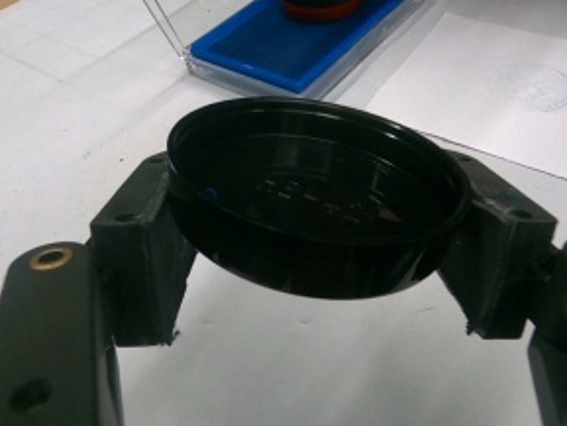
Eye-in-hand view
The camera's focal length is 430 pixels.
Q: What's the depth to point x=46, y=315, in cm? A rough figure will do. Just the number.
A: 6
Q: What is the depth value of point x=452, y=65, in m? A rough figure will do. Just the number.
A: 0.23
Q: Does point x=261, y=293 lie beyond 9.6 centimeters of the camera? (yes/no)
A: yes
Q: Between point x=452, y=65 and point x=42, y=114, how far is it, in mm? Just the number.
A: 240
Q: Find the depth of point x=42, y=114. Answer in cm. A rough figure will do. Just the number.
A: 25
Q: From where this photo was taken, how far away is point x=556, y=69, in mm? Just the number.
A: 218
